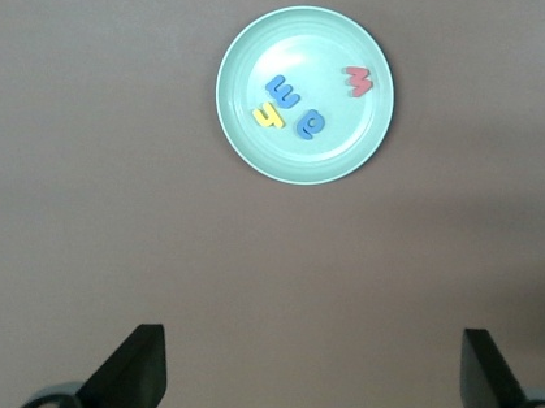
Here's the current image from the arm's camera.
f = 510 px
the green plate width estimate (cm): 20
